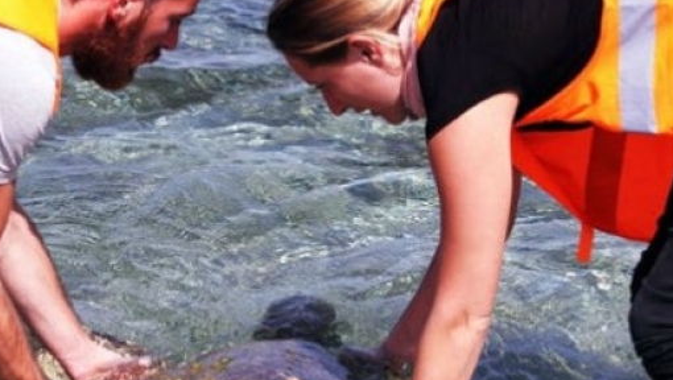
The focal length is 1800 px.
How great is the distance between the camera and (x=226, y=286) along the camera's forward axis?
6.57 m

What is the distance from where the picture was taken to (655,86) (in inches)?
172

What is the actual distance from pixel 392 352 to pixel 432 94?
1.49m

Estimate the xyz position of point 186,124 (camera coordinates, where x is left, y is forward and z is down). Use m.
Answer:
(0.70, 8.36, -0.30)

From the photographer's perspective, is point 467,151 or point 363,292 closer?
point 467,151

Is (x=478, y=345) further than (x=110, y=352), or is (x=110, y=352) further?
(x=110, y=352)

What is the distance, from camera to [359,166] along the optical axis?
7875 millimetres

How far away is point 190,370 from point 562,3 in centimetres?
181

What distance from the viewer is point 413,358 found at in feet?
18.1

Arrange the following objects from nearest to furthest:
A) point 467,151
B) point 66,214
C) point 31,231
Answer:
1. point 467,151
2. point 31,231
3. point 66,214

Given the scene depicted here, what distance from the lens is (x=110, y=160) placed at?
791 centimetres

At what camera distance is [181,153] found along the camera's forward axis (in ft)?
26.1

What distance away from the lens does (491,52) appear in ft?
13.9

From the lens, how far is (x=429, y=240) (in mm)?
7030

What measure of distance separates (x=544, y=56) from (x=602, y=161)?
1.63 feet

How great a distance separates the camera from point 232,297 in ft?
21.1

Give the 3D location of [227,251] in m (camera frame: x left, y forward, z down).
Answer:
(0.42, 6.94, 0.24)

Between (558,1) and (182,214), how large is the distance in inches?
127

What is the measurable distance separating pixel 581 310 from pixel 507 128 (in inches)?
88.6

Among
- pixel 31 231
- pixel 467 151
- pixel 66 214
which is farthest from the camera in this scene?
pixel 66 214

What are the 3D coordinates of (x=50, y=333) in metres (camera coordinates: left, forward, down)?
(0.92, 5.73, 0.46)

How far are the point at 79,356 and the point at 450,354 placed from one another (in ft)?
5.58
